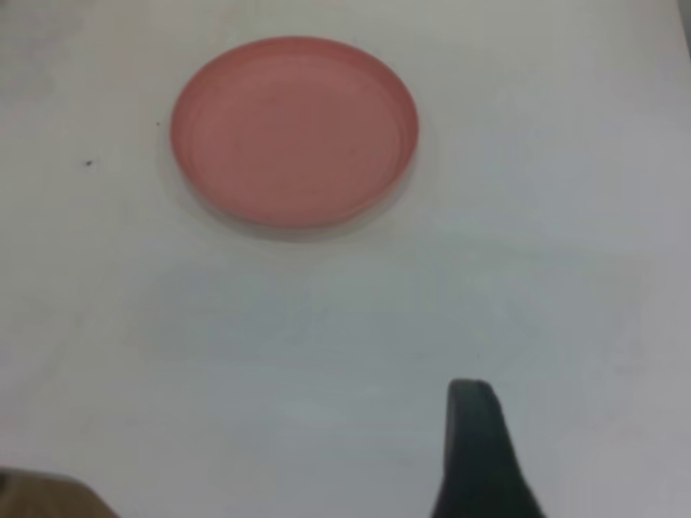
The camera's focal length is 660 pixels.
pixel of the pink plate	x=294, y=130
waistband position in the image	no waistband in view
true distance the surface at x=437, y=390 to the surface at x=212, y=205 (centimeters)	23
